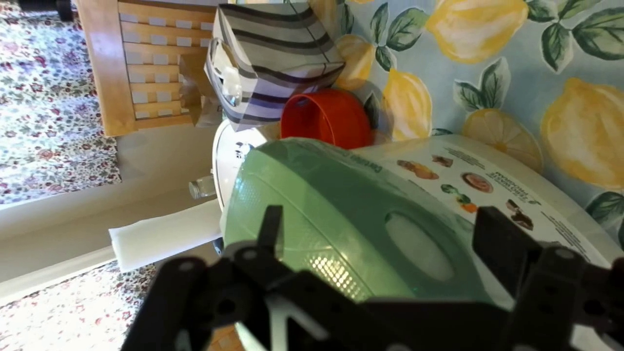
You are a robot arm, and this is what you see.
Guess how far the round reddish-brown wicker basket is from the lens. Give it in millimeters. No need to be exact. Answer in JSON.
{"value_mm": null}
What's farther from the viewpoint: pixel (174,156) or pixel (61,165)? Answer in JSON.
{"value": "pixel (174,156)"}
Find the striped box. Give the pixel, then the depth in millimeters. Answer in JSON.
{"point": [282, 53], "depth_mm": 405}
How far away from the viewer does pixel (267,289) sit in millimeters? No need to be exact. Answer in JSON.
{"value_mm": 95}
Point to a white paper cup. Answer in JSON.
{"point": null}
